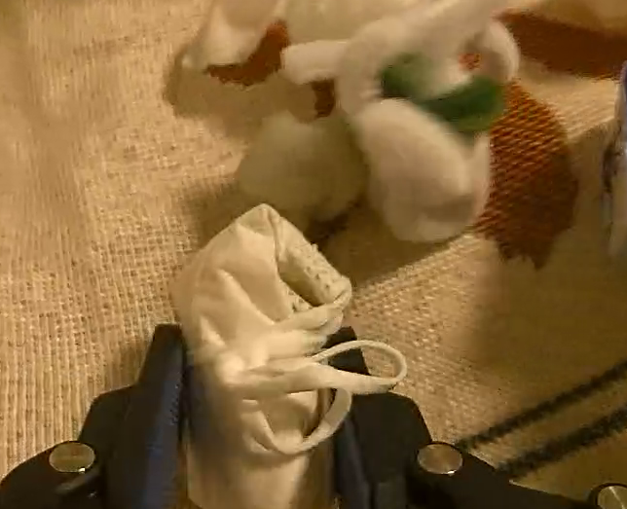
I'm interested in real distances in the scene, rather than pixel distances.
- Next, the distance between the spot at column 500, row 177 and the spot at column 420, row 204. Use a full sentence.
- The spot at column 500, row 177 and the spot at column 420, row 204 sit about 4.4 cm from each other.
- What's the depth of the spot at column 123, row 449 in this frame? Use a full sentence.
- In this image, the depth of the spot at column 123, row 449 is roughly 8.1 cm.
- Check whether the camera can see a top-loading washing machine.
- No.
